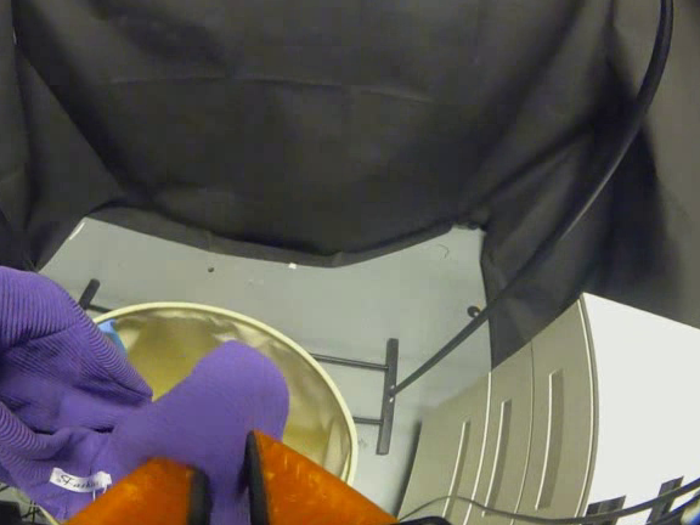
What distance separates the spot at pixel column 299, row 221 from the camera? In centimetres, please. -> 112.4cm
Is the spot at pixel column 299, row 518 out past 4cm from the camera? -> yes
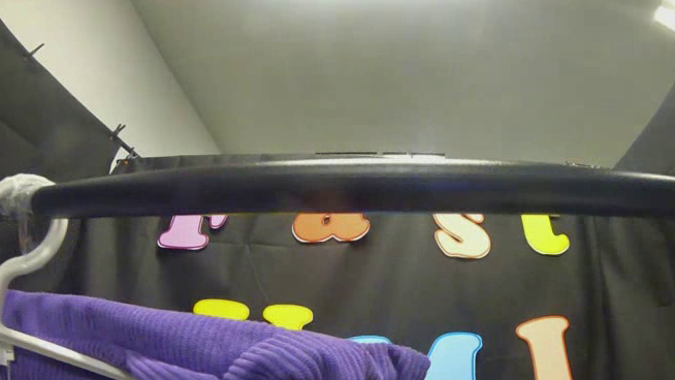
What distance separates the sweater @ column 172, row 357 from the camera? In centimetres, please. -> 9.9cm
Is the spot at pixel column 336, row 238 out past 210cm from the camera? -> no
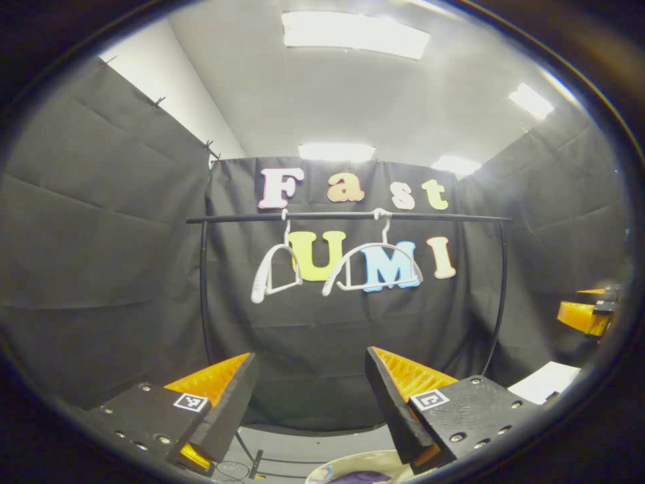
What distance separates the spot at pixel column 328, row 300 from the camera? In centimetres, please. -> 104.6cm
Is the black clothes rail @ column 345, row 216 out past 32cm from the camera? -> yes
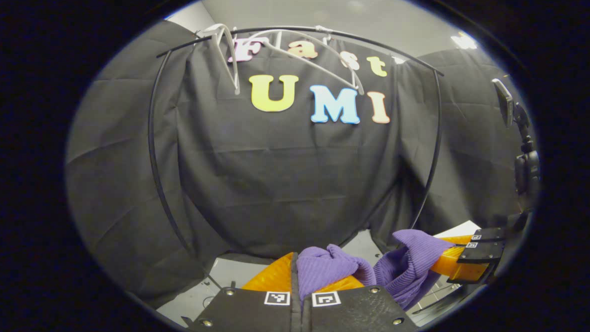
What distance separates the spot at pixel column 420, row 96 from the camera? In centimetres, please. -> 85.4cm
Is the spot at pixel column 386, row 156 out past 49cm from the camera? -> yes
